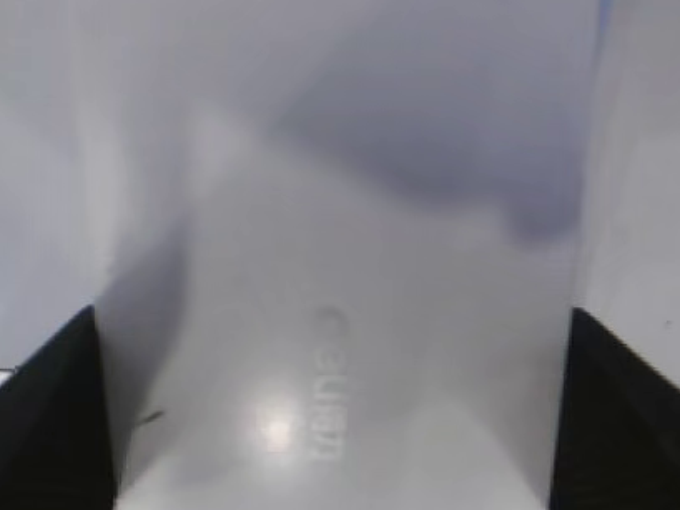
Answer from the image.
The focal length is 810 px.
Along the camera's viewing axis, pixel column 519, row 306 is 10.3 cm out.
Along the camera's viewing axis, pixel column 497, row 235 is 9.8 cm out.
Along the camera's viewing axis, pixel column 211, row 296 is 10.2 cm out.
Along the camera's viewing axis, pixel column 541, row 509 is 11.8 cm out.
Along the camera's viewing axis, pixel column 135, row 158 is 9.5 cm out.
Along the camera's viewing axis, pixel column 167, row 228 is 9.8 cm out.
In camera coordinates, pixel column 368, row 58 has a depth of 8.9 cm.
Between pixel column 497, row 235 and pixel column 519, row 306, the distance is 1.0 cm.
